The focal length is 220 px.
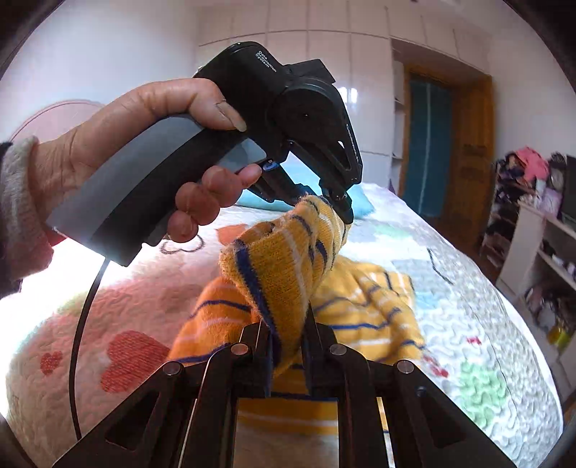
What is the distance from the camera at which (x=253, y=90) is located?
92 millimetres

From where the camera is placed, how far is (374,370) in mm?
66

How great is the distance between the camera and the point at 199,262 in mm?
379

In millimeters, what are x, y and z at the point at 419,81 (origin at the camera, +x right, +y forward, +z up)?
(1875, 1964, 2315)

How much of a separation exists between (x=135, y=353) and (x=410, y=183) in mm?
3327

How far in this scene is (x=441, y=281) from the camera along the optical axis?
31.4 cm

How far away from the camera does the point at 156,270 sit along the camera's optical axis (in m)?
0.349

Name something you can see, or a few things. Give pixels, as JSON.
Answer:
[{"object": "wooden door", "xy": [474, 153]}, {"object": "sweater", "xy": [284, 259]}]

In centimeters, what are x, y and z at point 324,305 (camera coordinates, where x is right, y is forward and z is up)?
(3.7, 19.6, -5.2)

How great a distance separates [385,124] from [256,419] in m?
2.311

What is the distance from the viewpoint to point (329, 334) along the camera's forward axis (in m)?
0.087

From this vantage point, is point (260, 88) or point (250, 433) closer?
point (260, 88)

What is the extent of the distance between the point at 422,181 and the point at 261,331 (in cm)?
338.2

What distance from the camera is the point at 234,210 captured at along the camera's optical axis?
62.4cm

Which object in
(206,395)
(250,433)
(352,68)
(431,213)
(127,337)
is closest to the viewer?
(206,395)

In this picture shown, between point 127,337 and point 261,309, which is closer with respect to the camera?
point 261,309

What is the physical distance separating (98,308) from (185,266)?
17.7 cm

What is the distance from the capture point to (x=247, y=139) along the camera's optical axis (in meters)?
0.114
